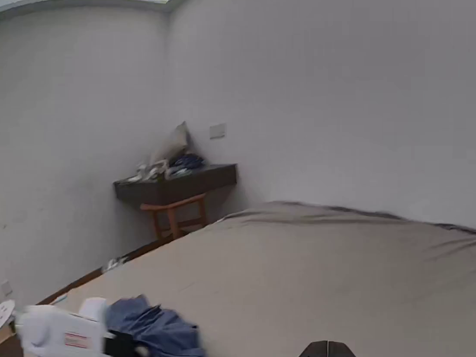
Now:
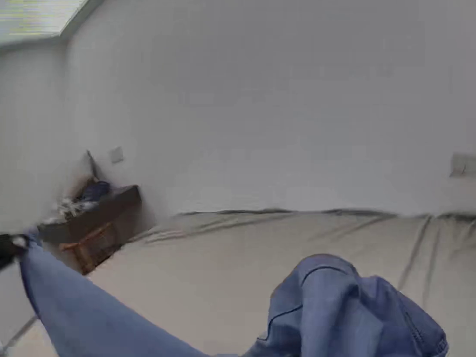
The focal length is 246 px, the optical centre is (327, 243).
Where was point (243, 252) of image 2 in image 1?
[363, 247]
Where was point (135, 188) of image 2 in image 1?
[232, 167]
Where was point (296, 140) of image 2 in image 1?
[420, 149]
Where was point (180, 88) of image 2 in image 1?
[302, 76]
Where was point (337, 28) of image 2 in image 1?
[469, 49]
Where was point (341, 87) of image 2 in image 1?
[469, 106]
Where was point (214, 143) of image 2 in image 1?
[332, 137]
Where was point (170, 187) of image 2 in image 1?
[272, 173]
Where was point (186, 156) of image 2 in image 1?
[297, 145]
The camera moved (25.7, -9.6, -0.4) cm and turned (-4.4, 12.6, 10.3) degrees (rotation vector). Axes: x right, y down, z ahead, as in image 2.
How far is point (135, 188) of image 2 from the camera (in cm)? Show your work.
Match in image 1: (232, 167)
Lens distortion: too large to triangulate
Estimated depth ≈ 134.4 cm
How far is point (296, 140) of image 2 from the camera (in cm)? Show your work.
Match in image 1: (420, 149)
Lens distortion: too large to triangulate
Estimated depth ≈ 109.0 cm
